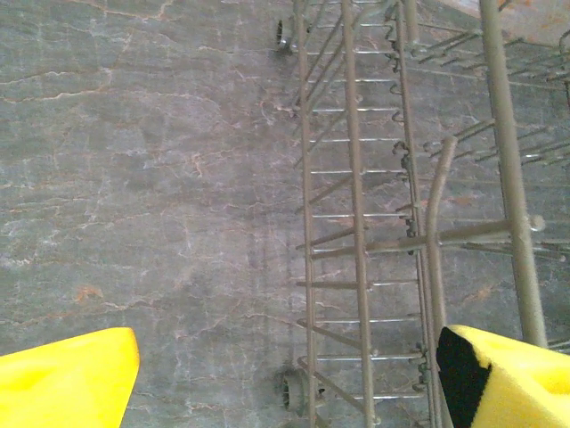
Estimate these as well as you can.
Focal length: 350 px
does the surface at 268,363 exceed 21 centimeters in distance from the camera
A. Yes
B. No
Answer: A
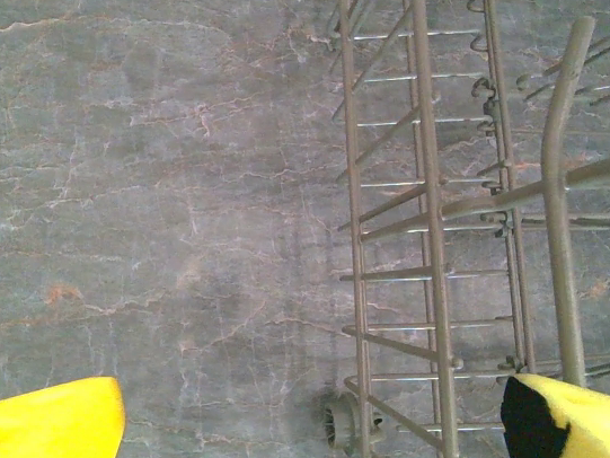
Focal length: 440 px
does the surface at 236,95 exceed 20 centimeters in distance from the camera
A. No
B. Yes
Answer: B
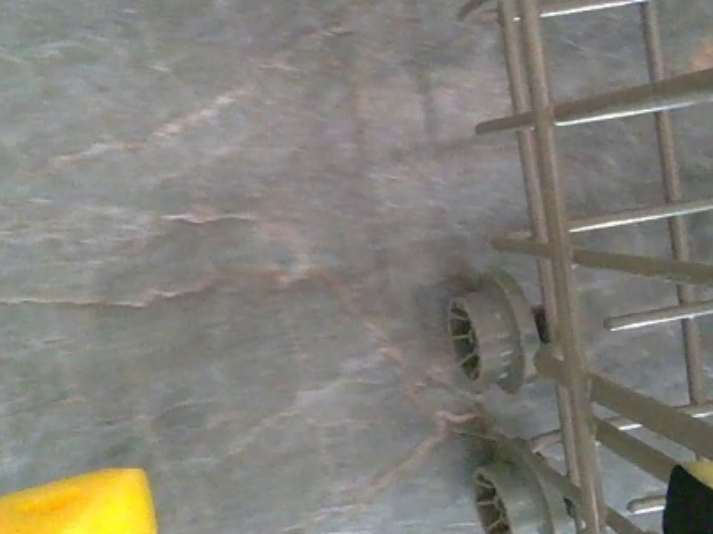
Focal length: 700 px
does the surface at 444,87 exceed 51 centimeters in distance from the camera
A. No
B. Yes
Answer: A
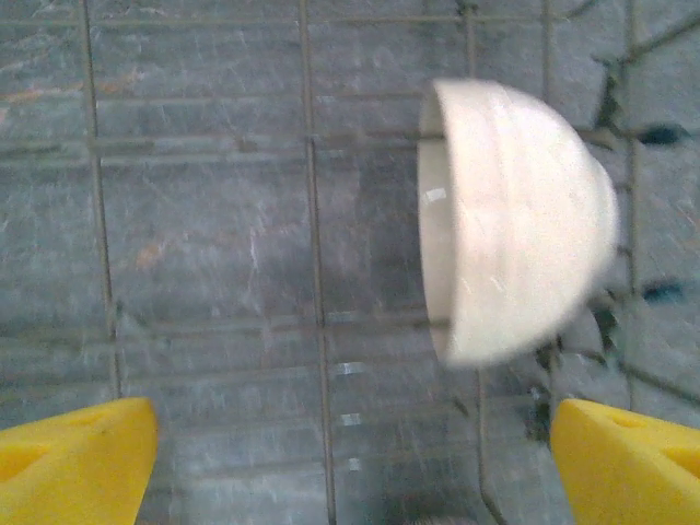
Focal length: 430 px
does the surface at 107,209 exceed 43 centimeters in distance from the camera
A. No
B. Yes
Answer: A
